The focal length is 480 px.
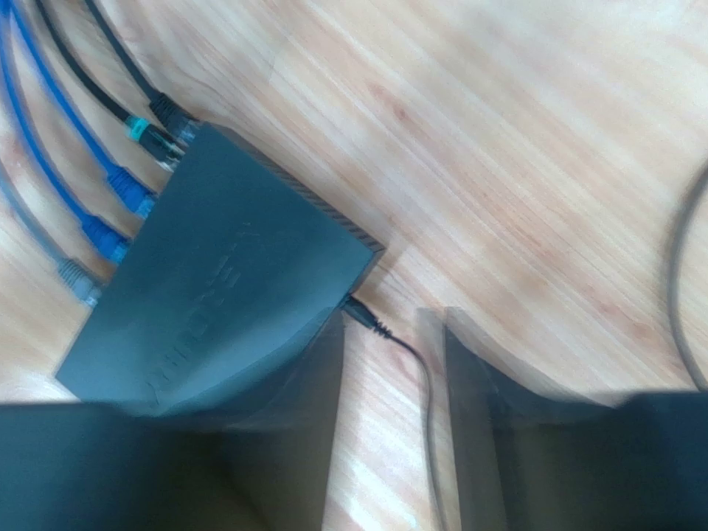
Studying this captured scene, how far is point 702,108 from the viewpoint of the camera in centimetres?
18.3

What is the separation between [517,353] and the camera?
214 millimetres

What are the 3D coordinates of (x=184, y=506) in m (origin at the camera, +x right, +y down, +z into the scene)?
(-0.012, 0.017, 0.034)

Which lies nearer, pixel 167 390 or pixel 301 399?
pixel 301 399

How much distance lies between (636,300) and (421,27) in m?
0.154

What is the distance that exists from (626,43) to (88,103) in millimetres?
266

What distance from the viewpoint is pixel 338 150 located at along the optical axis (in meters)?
0.228

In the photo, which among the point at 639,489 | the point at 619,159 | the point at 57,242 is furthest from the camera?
the point at 57,242

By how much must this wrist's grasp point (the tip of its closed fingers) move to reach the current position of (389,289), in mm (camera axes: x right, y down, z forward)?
(5, -5, 79)

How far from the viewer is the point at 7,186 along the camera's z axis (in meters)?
0.284

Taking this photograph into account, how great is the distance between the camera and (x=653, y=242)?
193mm

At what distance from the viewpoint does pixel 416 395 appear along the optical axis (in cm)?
23.0

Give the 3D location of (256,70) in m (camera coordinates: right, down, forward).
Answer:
(-0.047, -0.095, 0.235)

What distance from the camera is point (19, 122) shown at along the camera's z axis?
0.277m

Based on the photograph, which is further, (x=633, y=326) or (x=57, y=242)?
(x=57, y=242)

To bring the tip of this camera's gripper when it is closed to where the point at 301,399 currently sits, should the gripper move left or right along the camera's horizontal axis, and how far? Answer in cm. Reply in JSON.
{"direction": "left", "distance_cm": 2.0}

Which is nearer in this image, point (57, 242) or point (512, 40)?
point (512, 40)

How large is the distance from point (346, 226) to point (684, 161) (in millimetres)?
145

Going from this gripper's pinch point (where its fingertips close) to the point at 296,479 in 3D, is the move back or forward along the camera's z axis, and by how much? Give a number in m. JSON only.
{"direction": "back", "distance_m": 0.094}

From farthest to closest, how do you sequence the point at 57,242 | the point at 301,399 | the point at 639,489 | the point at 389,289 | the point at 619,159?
the point at 57,242 > the point at 389,289 > the point at 619,159 > the point at 301,399 > the point at 639,489

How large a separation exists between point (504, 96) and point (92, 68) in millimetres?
214

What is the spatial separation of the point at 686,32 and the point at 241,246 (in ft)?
0.685

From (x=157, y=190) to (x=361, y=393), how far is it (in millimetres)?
149

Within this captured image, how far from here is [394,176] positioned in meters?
0.222

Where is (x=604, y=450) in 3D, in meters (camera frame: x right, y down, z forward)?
(0.017, 0.012, 0.030)

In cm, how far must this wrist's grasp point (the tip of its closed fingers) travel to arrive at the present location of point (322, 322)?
6.8

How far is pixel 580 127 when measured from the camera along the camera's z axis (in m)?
0.197
